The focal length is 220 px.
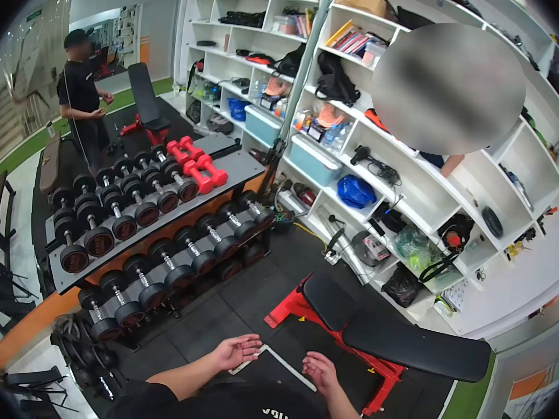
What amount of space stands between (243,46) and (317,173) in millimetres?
1438

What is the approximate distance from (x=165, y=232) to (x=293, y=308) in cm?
94.2

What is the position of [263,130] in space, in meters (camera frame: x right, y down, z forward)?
(-0.137, -0.678, 1.755)

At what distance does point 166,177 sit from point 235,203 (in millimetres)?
478

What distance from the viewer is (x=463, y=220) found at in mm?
1002

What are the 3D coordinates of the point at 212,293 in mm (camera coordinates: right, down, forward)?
(-474, 593, 1379)

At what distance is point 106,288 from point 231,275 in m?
0.866

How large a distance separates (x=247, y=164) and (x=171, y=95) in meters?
3.201

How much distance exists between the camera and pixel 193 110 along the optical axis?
8.254 feet

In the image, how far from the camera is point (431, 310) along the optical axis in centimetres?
152.2

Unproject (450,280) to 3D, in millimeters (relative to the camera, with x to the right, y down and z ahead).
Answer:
(1292, 531, 1174)

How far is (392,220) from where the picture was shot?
152.2cm

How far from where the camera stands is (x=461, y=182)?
3.586 feet

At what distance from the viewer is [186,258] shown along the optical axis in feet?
3.597

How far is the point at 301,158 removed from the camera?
5.469ft

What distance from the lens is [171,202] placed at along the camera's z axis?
0.917 m

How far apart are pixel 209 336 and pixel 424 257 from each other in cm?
159.0

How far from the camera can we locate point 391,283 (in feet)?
5.207
